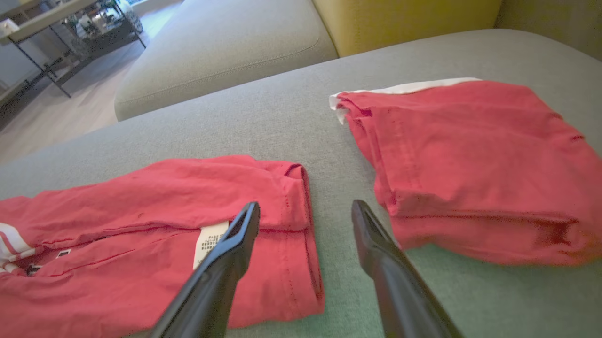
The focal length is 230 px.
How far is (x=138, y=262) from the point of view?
6.99 inches

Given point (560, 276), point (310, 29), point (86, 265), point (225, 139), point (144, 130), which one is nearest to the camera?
point (560, 276)

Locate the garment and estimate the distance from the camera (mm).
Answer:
[155, 221], 186 mm

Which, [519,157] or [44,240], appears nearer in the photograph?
[519,157]

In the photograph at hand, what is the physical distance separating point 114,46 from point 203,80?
2355 millimetres

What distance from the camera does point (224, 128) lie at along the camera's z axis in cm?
29.3

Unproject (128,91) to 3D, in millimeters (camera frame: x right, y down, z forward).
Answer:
(-423, -237, 555)

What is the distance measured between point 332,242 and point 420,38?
49.2 centimetres

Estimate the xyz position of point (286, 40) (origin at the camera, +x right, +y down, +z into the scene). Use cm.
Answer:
(-3.4, -33.6, 52.2)

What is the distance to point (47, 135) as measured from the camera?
136.1 centimetres

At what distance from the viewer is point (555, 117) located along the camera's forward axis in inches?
6.25

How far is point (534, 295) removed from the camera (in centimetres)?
13.6

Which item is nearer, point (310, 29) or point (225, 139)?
point (225, 139)

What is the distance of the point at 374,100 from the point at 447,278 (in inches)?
5.42

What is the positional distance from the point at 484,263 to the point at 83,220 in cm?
33.2

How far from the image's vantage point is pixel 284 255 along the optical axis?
14.7 centimetres

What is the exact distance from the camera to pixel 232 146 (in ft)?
0.869

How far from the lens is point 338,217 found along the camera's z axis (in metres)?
0.188
